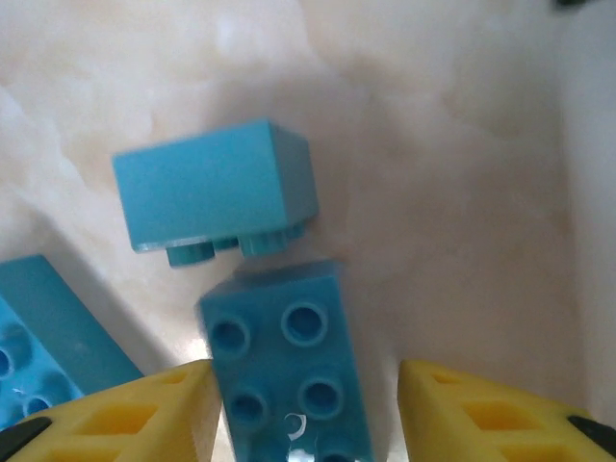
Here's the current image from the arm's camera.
If the robot kept only the right half of the image, would the blue brick at column 59, row 356 still be visible?
no
Would cropping away the left half of the photo leave the blue brick at column 59, row 356 in it?
no
